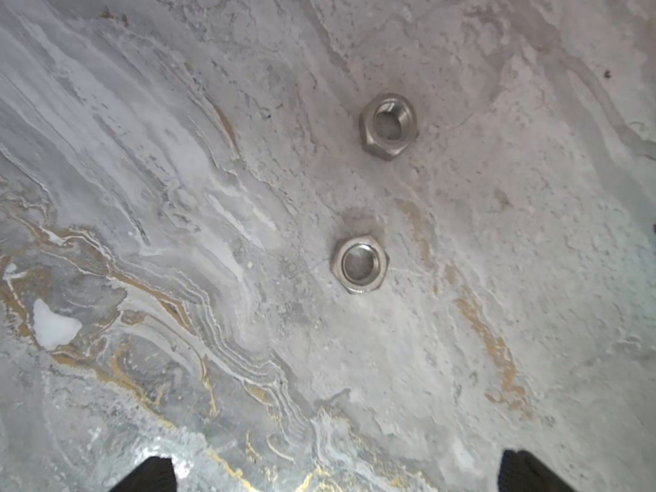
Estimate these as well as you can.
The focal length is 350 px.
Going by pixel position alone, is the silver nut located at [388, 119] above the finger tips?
Yes.
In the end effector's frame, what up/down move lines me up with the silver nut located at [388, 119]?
For the arm to point straight at the silver nut located at [388, 119], its up/down shift in the gripper's frame is 7.4 cm up.
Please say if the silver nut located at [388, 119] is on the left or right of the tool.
In the photo, the silver nut located at [388, 119] is found to the right of the gripper.
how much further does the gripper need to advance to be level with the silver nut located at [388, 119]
Along the gripper's pointing direction, the silver nut located at [388, 119] lies ahead of the fingertips by 10.8 cm.
